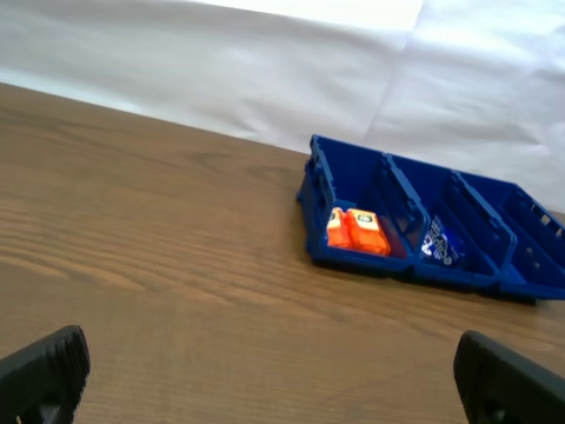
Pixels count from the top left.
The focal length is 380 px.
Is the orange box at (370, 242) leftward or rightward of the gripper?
right
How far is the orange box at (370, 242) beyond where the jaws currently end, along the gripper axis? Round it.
approx. 28 cm
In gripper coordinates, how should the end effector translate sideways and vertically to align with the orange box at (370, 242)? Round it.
right by 9 cm, down by 13 cm
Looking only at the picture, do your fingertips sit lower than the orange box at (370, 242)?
yes
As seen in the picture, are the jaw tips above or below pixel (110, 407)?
above
